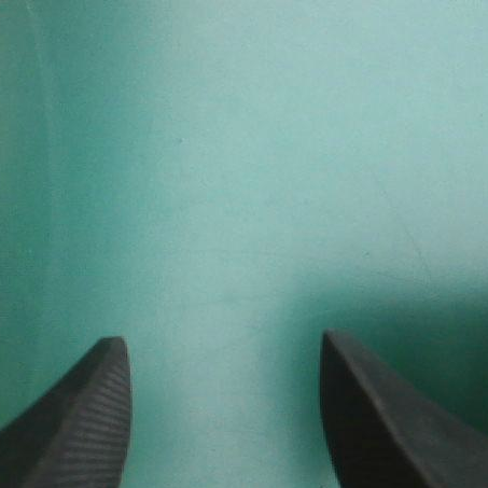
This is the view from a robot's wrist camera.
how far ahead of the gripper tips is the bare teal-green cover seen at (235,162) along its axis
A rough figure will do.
Roughly 244 millimeters
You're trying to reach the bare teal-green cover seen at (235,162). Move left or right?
Right
